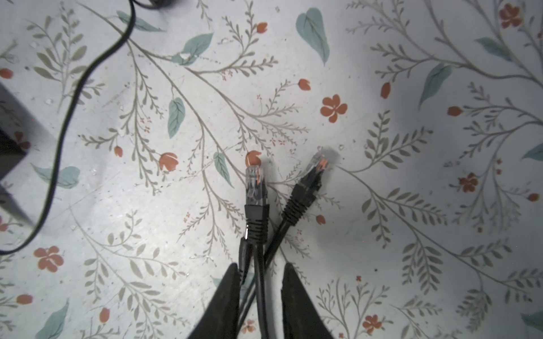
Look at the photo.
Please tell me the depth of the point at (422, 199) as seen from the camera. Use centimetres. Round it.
13 cm
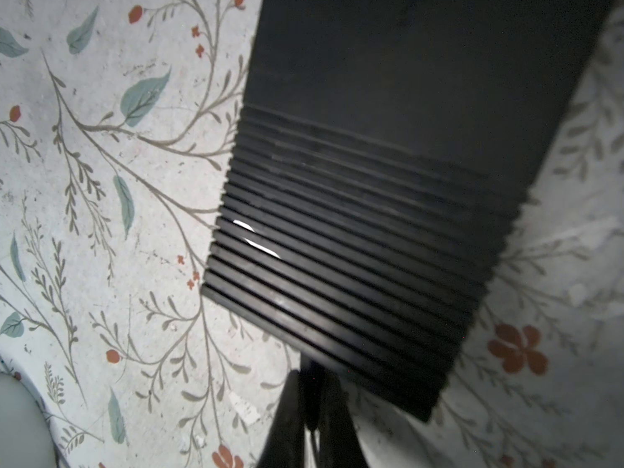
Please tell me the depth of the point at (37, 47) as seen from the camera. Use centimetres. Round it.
14 cm
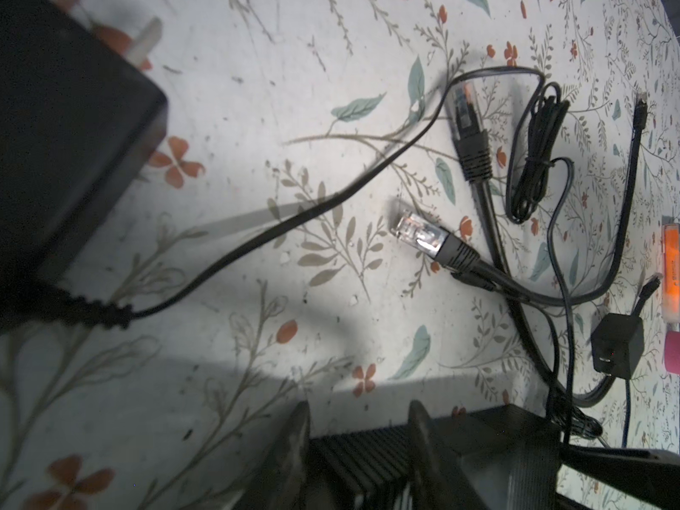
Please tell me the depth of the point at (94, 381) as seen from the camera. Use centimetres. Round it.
7 cm
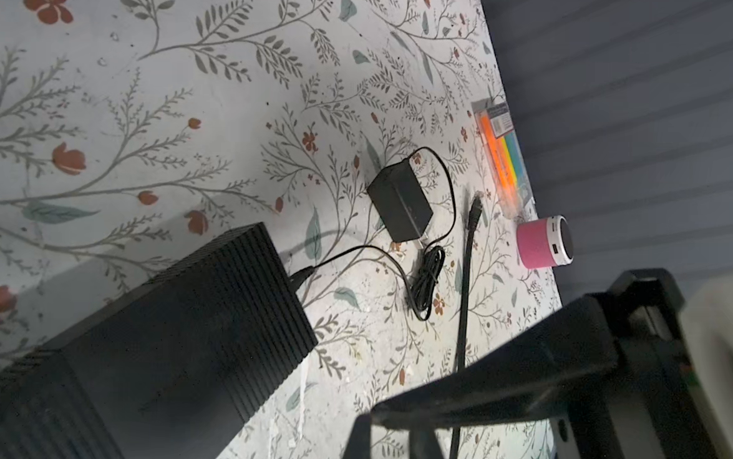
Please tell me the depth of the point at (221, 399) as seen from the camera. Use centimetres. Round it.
18 cm
